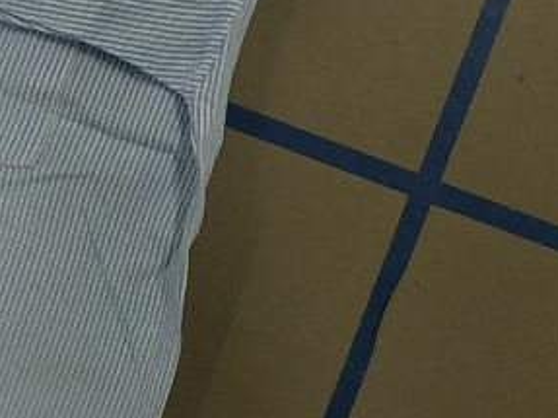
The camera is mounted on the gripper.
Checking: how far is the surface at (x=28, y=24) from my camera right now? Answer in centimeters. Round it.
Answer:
Close to 35 cm.
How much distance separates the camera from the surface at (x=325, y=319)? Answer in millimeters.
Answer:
About 380 mm.
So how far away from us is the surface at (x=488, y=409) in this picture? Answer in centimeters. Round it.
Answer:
Somewhere near 39 cm.
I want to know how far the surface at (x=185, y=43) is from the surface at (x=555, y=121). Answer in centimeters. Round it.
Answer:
Best guess: 16 cm.
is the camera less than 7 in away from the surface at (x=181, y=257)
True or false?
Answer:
False
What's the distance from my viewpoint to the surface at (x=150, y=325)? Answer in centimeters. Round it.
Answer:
About 37 cm from the camera.
